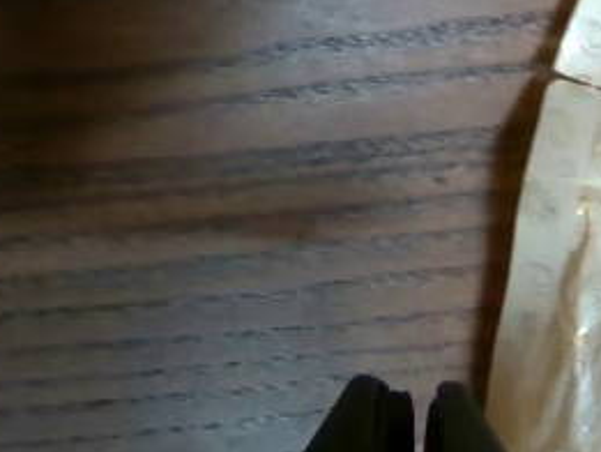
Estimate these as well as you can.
Point 56,153 has a depth from the camera of 11 centimeters.
From the viewpoint of this photo, point 399,65 is 11 centimeters away.
The vector from point 185,93 to point 307,116 has a length of 2 centimeters.
The direct distance between point 67,132 and point 500,370 works out to 7 centimeters.
The distance between the lens and point 307,116 is 11 centimeters.
